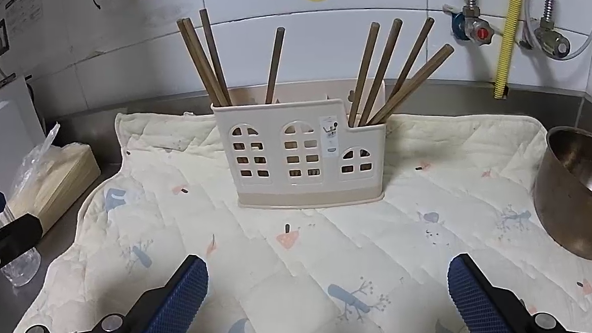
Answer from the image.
- the utensil holder at column 294, row 153 width across: 19 cm
- the utensil holder at column 294, row 153 depth (from camera): 35 cm
- the yellow hose vs the wooden chopstick at column 440, row 57 farther: the yellow hose
